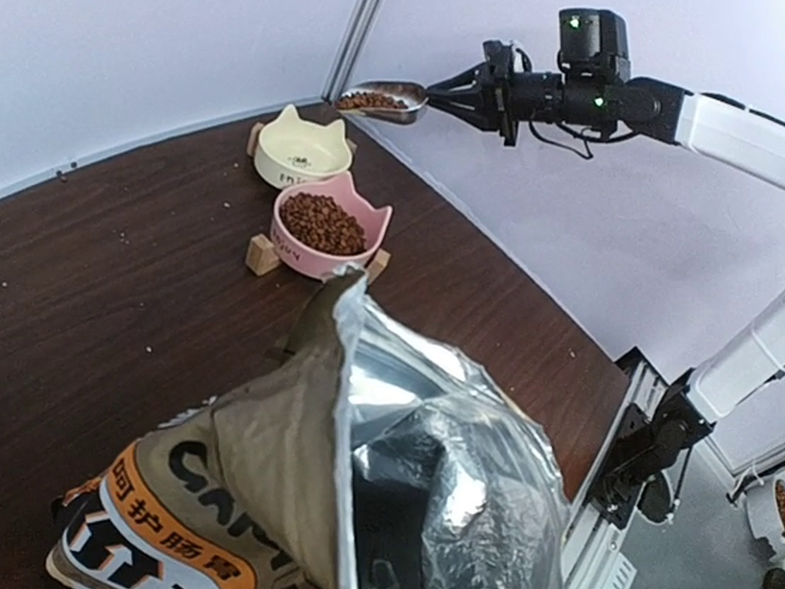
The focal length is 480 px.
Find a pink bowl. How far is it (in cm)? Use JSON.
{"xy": [316, 264], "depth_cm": 49.7}
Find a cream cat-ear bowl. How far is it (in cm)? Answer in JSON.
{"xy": [298, 151], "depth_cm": 62.3}
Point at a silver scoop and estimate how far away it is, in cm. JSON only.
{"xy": [407, 92], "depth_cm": 50.1}
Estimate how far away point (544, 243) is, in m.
0.714
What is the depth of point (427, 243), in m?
0.644
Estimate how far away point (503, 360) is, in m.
0.568
